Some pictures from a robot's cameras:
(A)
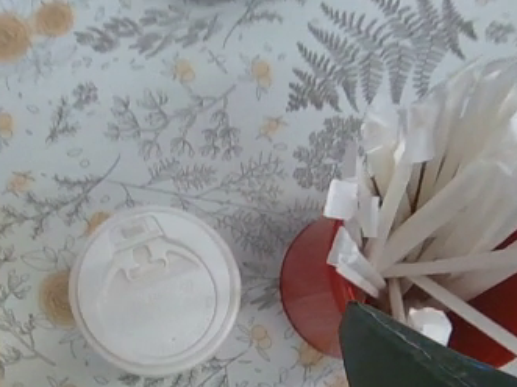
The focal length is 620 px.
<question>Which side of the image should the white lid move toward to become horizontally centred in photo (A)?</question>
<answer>Right.</answer>
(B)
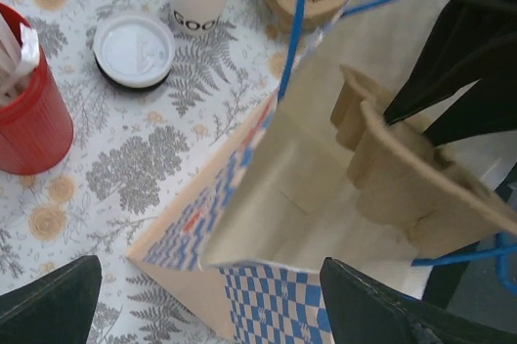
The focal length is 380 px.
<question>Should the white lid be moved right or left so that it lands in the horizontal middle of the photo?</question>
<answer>Right.</answer>
